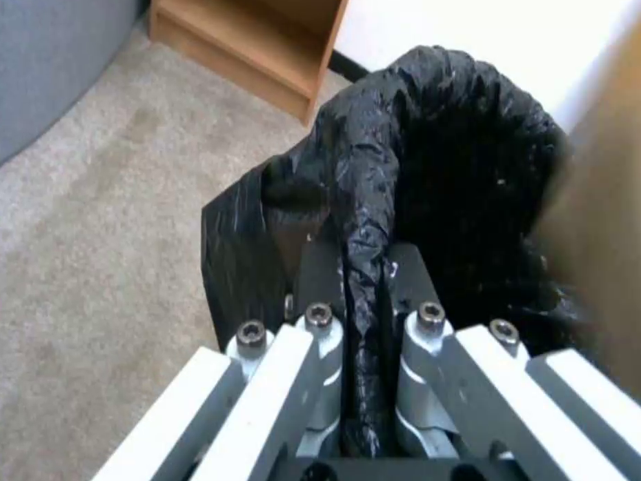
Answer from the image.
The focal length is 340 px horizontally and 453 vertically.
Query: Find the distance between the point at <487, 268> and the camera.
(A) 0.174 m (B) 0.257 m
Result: B
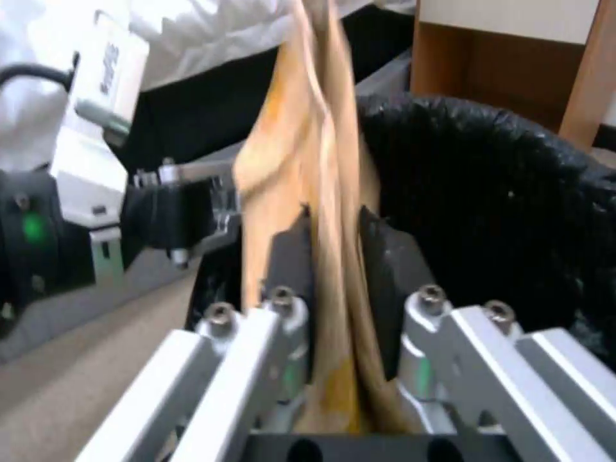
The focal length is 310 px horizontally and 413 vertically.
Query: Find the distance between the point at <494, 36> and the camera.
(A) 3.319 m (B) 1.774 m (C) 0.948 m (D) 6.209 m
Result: C
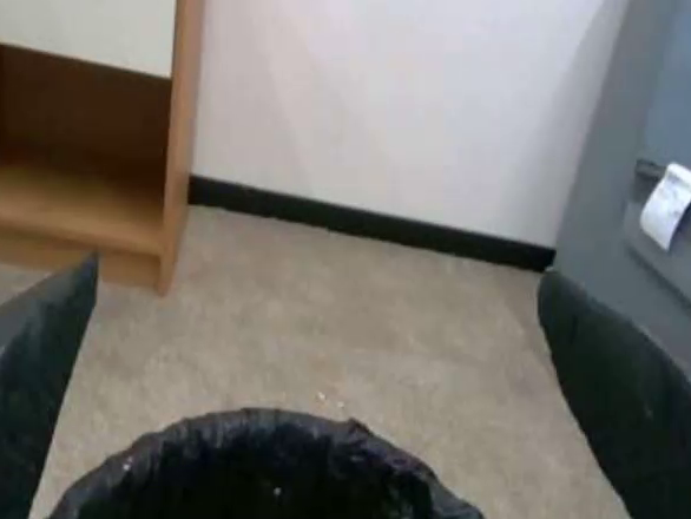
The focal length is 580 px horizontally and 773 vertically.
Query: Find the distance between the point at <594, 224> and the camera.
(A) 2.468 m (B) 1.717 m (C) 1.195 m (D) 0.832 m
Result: C
